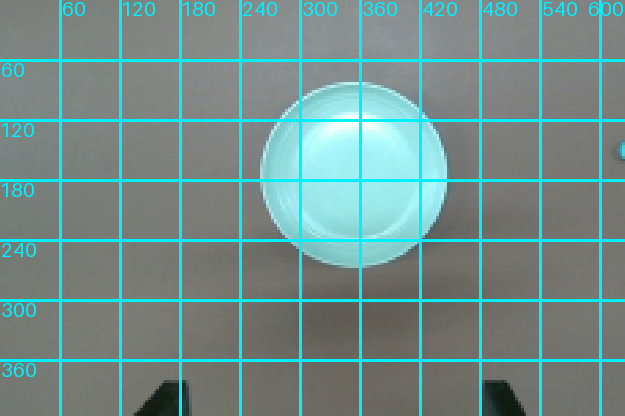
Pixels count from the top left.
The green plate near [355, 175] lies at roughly 54.9 centimetres from the camera.
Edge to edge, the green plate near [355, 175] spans 19.8 centimetres.
